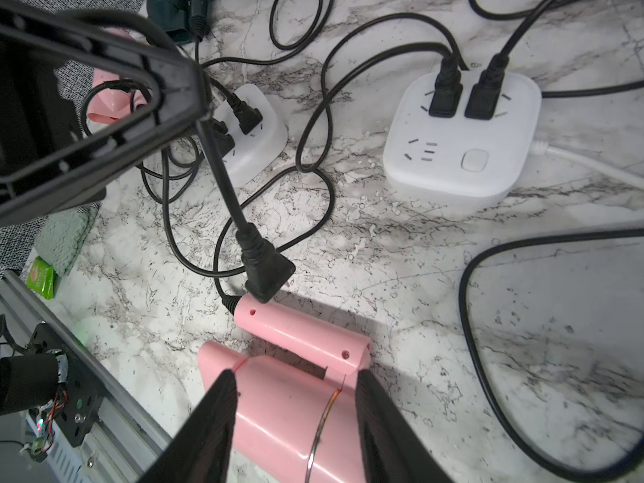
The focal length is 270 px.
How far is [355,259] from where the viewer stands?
0.26 metres

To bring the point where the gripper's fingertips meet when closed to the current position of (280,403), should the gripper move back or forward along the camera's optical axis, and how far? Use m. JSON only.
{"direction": "forward", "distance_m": 0.094}

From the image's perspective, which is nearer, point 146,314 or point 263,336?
point 263,336

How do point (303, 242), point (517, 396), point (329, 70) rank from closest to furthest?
point (517, 396) < point (303, 242) < point (329, 70)

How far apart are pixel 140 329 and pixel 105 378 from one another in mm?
79

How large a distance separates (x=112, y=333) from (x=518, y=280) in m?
0.46

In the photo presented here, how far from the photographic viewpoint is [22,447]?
0.35 metres

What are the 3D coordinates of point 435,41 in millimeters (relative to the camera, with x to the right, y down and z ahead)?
(114, -190, 281)

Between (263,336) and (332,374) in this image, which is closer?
(332,374)

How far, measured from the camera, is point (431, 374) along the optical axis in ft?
0.71

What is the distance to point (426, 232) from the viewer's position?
24.1 centimetres

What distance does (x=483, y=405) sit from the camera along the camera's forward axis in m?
0.20

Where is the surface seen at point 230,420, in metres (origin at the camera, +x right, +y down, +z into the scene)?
(-0.031, 0.055, 0.088)

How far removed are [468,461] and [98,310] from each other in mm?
456

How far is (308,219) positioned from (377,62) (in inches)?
6.95

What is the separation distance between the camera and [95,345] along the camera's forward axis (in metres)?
0.35

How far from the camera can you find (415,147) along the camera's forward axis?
229mm

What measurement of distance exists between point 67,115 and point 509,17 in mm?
342

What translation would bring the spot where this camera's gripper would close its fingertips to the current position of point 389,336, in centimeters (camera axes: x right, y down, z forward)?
(6.3, 2.4, 13.6)

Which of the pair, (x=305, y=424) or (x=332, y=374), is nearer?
(x=305, y=424)

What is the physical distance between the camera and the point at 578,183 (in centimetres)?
21.5

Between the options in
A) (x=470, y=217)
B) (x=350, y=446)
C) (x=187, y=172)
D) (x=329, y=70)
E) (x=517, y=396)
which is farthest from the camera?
(x=187, y=172)

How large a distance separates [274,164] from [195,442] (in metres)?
0.28

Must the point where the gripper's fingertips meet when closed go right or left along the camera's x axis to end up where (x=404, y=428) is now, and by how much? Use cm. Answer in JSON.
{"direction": "right", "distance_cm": 2.9}

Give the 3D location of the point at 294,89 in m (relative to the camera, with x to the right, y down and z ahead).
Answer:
(-0.036, -0.177, 0.330)

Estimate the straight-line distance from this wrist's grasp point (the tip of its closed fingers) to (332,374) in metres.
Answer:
0.12

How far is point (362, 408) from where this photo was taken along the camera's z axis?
88 millimetres
